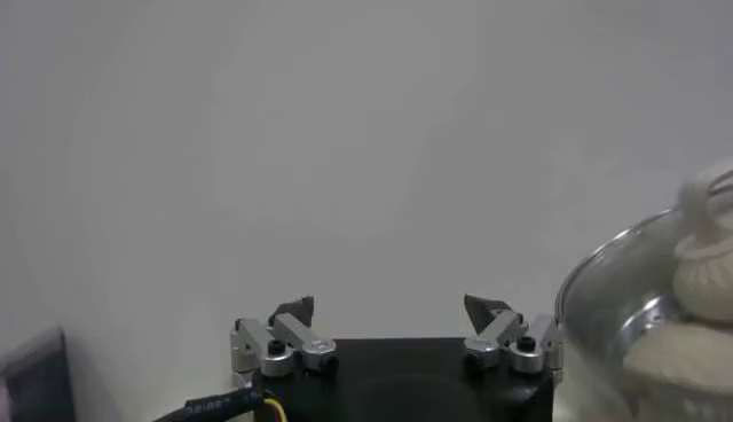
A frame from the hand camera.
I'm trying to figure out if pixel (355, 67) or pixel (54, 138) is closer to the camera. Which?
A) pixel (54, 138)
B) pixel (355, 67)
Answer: B) pixel (355, 67)
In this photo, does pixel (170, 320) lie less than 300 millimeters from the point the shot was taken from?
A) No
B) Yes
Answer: A) No
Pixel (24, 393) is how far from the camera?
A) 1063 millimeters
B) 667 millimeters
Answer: B) 667 millimeters
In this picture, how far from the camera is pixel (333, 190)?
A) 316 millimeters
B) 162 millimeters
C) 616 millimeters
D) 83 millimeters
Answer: C) 616 millimeters
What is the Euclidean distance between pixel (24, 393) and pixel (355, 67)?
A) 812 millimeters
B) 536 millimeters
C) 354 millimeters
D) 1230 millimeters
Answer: A) 812 millimeters
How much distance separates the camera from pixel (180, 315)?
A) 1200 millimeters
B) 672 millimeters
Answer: B) 672 millimeters
